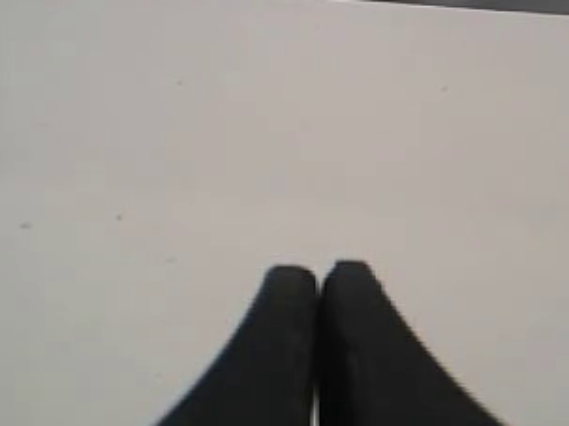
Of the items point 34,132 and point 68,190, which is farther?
point 34,132

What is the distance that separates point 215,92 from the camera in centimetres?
56.0

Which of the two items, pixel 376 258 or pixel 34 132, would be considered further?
pixel 34 132

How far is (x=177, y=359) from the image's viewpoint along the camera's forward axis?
381mm

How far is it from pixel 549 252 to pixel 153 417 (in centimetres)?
20.7

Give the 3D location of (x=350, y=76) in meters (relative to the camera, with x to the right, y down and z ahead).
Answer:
(0.042, -0.088, 0.588)

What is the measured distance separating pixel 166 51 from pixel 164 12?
2.52 inches

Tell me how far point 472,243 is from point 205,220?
0.131 meters

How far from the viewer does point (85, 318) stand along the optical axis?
0.399 metres

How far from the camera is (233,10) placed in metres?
0.661

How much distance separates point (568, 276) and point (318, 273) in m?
0.122

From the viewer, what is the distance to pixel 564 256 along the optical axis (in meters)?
0.448

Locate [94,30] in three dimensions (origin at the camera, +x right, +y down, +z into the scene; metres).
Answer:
(-0.128, -0.123, 0.621)

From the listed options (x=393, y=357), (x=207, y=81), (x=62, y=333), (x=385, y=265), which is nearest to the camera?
(x=393, y=357)

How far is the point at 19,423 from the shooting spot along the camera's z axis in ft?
1.158

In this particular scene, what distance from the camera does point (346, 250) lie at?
0.443 metres

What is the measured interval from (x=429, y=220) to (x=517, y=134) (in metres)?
0.110

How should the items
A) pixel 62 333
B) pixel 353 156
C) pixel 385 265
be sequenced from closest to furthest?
pixel 62 333 → pixel 385 265 → pixel 353 156

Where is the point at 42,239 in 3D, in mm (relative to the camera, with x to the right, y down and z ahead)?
(-113, 12, 438)

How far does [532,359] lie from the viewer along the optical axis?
1.281 ft

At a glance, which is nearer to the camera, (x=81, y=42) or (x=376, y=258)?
(x=376, y=258)

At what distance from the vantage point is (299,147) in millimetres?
514

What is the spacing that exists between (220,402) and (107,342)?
12.32 inches
